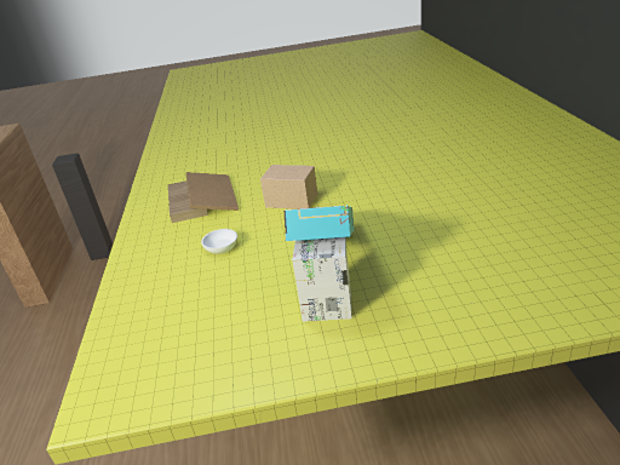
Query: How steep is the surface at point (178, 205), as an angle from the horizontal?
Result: 0 deg.
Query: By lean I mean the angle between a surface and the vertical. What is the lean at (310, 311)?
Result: 0 deg.
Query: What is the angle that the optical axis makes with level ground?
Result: 32 deg.
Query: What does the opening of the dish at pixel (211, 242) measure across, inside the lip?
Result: 6 centimeters.
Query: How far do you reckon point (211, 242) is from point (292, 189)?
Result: 17 centimeters.
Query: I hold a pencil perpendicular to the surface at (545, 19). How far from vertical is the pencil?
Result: 90 deg.
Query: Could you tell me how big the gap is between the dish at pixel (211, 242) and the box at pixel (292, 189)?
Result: 11 centimeters.
